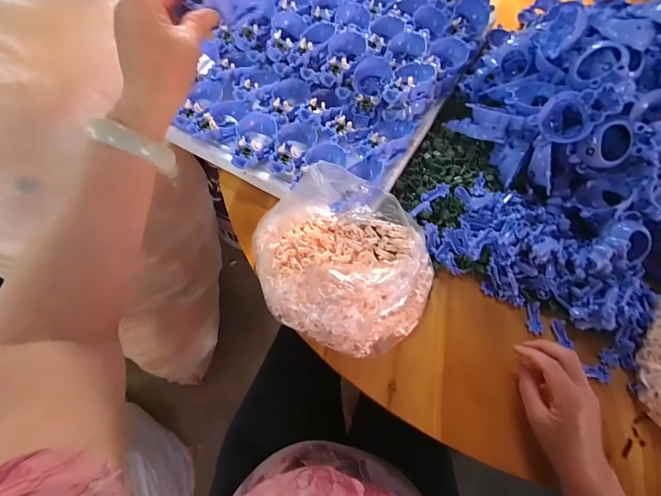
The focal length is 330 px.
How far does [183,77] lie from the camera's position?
28.0 cm

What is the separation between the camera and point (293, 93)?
21.57 inches

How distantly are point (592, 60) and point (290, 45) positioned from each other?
44.0 centimetres

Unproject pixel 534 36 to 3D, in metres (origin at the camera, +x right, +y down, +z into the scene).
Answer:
(0.299, -0.309, 0.481)

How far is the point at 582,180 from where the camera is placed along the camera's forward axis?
0.45 meters

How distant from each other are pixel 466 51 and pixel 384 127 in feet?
0.60

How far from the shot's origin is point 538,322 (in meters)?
0.42

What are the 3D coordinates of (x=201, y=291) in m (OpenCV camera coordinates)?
(-0.349, 0.118, 0.887)

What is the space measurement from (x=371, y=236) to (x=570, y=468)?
12.43 inches

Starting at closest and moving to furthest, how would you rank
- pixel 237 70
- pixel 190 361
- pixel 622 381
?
1. pixel 622 381
2. pixel 237 70
3. pixel 190 361

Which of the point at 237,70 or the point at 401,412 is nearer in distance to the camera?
the point at 401,412

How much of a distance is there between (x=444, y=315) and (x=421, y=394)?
0.335ft

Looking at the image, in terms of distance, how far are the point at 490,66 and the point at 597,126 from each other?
0.18 metres

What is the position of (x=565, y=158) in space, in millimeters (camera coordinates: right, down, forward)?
(316, -120, 441)

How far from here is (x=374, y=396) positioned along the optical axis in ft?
1.29

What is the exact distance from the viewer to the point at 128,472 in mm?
754

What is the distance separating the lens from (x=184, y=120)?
509 mm

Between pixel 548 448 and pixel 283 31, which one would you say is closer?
pixel 548 448

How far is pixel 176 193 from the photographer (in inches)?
26.34

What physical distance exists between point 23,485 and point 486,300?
0.46 metres

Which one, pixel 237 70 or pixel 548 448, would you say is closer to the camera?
pixel 548 448

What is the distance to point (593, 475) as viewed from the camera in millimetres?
316

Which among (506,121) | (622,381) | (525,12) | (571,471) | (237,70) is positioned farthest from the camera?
(525,12)
